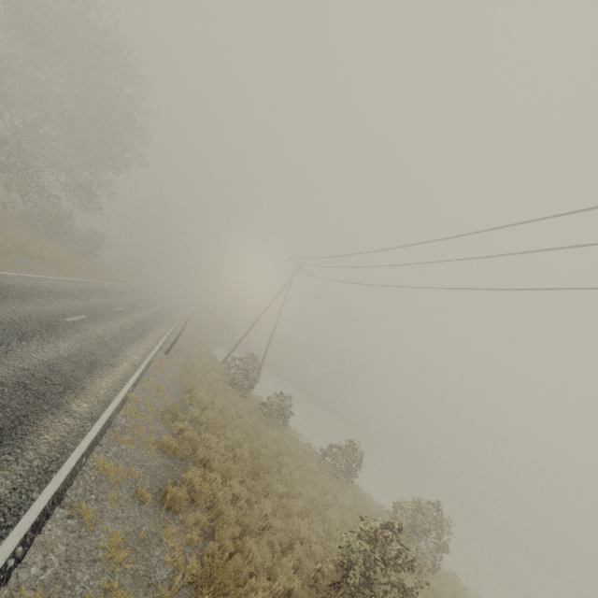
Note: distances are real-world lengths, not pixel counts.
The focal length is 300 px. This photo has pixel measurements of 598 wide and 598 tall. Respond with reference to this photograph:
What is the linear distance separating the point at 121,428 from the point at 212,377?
12.1 metres

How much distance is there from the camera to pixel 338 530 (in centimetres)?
1086

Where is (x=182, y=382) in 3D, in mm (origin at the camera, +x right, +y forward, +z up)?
(-6268, 16109, -4506)

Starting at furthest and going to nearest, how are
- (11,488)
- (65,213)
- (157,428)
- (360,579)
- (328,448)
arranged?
(65,213) > (328,448) > (157,428) > (360,579) > (11,488)

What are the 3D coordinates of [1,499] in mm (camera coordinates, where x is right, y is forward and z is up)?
(-4584, 4605, -3087)

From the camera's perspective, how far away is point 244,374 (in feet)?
69.9

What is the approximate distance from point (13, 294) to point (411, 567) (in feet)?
53.1

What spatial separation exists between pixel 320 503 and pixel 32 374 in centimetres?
1054

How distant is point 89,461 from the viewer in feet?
22.0

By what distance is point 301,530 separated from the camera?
921 cm

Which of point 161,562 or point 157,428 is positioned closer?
point 161,562

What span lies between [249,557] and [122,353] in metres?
10.3

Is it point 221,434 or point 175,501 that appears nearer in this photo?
point 175,501

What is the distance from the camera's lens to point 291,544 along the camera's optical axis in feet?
29.8

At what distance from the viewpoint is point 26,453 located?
561cm

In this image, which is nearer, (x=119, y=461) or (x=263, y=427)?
(x=119, y=461)

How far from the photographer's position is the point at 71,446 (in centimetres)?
656

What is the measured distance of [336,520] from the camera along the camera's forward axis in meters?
11.5

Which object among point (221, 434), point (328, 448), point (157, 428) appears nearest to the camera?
point (157, 428)

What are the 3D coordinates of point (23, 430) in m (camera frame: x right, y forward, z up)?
(-5.56, 6.04, -2.65)

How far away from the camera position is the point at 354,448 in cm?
1850
